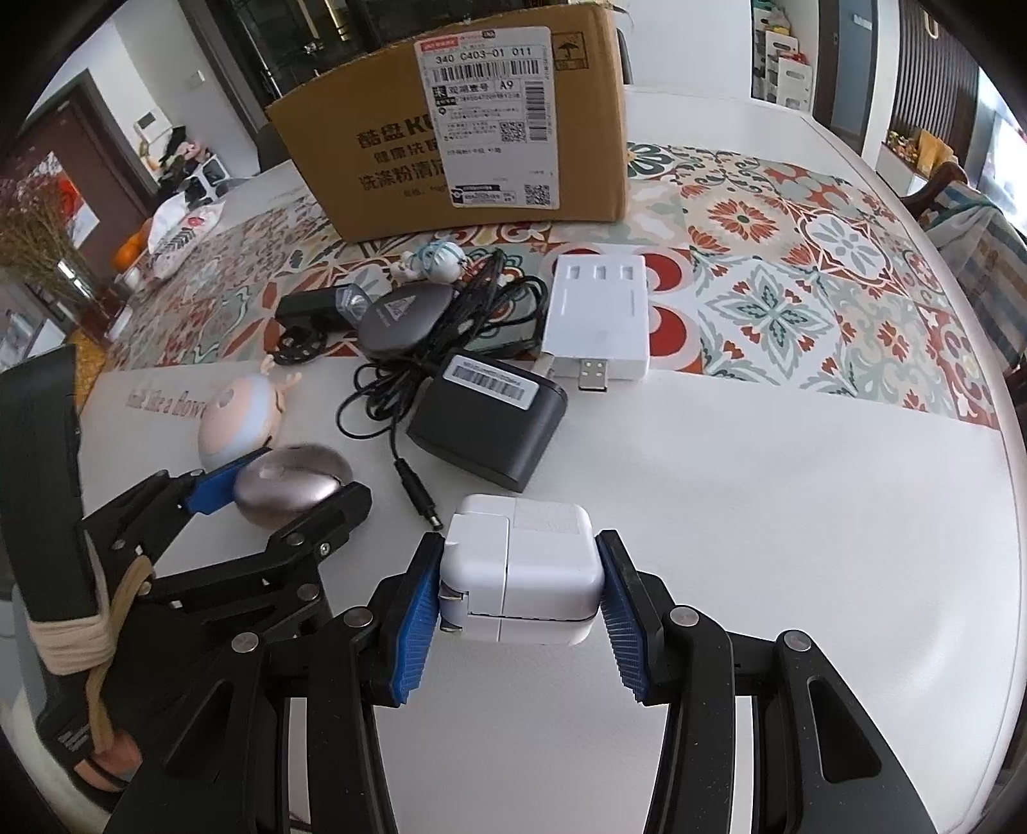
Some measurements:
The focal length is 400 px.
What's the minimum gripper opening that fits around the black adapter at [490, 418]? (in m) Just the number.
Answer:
0.05
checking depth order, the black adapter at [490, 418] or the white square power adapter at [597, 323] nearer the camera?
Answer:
black adapter
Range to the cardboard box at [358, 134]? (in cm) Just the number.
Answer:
19
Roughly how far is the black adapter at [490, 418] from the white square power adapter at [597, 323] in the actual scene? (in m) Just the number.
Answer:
0.07
